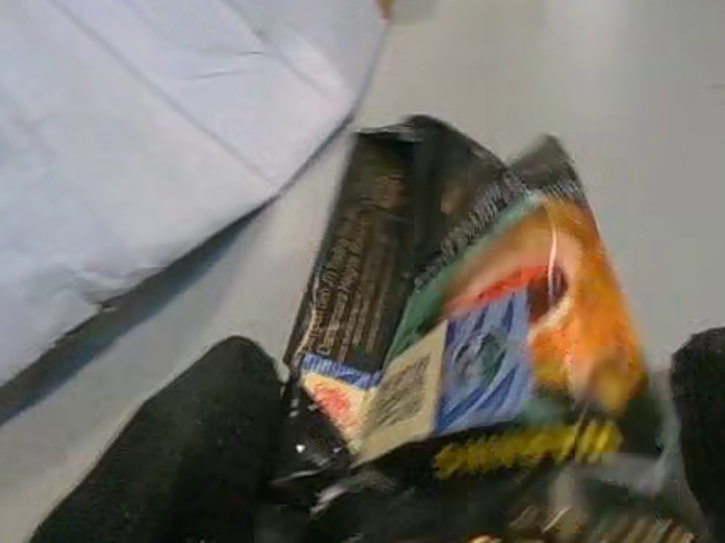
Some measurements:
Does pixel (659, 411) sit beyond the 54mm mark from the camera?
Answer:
Yes
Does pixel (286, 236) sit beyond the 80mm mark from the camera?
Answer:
Yes
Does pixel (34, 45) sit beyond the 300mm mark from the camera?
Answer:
No
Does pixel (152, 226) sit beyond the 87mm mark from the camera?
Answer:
Yes
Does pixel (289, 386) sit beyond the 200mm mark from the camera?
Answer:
No
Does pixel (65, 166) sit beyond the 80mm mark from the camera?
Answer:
Yes
